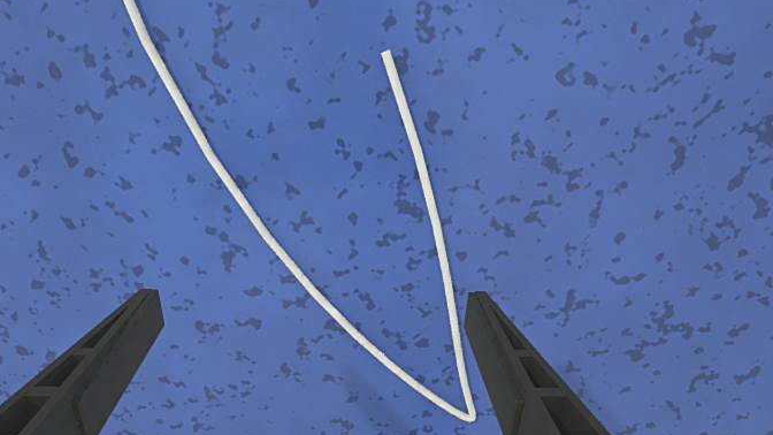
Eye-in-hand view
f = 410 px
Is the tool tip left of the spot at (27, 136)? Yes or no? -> No.
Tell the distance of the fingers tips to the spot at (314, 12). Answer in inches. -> Approximately 4.2 inches.
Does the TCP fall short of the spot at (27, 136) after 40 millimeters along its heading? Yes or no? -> Yes.
